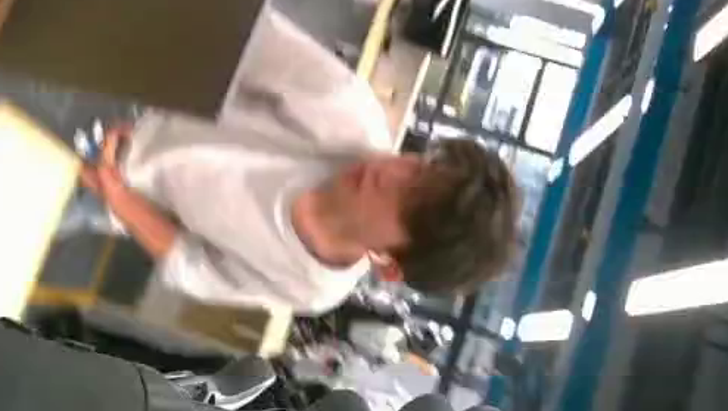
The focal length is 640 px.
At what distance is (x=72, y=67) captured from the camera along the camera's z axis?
45.0 cm

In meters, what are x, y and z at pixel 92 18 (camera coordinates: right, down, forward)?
(-0.197, -0.135, 0.461)

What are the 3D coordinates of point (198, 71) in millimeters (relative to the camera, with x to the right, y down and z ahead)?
(-108, -87, 417)

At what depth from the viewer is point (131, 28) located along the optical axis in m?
0.45

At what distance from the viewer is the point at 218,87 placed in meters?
0.41

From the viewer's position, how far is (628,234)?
3.91 meters

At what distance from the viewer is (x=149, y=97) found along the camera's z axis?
42.1 centimetres

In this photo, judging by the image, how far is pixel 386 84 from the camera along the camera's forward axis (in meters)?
3.41

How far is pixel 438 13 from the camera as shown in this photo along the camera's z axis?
11.183 ft

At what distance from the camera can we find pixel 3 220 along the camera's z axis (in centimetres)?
60.6

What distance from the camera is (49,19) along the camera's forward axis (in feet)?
1.56
